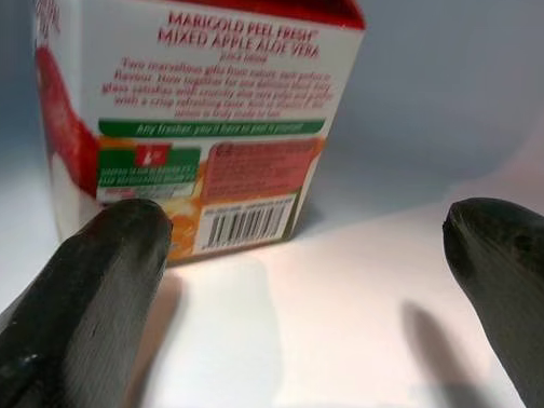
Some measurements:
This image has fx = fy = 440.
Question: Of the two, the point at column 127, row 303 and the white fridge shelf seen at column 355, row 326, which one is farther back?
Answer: The white fridge shelf seen at column 355, row 326.

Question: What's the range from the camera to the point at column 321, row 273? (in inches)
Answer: 5.7 inches.

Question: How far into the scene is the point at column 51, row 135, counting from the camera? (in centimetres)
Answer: 10.5 centimetres.

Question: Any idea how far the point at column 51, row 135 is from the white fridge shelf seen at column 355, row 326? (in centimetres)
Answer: 9.8 centimetres.

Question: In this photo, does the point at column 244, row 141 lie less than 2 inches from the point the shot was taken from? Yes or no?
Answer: No.

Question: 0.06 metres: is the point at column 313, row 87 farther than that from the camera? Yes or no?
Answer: Yes.

